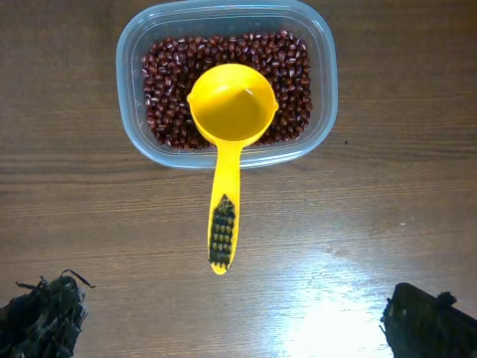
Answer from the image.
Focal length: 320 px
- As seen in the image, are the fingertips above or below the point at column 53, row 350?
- above
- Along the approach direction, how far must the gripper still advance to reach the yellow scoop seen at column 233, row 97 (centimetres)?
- ~18.1 centimetres
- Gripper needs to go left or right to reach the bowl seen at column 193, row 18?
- left
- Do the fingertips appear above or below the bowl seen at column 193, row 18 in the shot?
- below
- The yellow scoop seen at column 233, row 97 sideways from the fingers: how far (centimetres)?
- 0.5 centimetres left
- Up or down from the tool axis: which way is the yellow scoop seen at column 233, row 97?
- up
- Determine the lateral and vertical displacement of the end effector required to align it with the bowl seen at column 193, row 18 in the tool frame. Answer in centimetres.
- 3.4 centimetres left; 8.0 centimetres up
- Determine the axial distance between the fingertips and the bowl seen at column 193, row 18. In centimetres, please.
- ~19.0 centimetres
